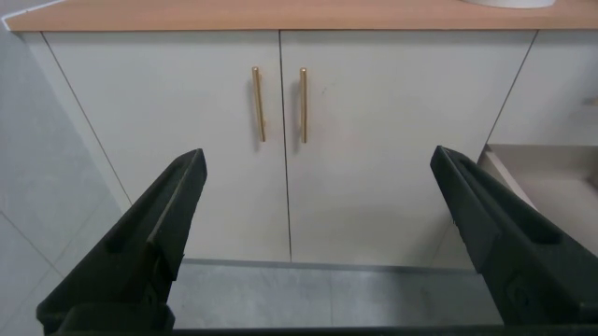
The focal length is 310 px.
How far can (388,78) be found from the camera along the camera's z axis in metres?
0.54

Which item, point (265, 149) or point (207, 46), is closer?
point (207, 46)

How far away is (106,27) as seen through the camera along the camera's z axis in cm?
48.6

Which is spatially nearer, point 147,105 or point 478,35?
point 478,35

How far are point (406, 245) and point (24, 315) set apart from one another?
86.9 cm

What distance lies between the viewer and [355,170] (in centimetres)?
68.5

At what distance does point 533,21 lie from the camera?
0.46 metres

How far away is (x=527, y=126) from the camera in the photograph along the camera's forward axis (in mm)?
591

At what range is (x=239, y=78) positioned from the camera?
0.55 meters

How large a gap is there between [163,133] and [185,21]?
0.24 meters

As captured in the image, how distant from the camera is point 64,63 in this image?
534mm

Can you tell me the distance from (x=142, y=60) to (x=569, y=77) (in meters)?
0.74

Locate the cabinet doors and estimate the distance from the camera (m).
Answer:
[279,148], 0.651 m

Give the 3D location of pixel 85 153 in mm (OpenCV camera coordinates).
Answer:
(-464, -35, 658)

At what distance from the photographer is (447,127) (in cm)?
59.9

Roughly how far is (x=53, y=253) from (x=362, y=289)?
2.683 ft

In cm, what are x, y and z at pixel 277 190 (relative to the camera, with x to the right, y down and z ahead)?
(-5.2, 5.0, 73.8)

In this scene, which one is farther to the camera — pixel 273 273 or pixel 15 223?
pixel 273 273
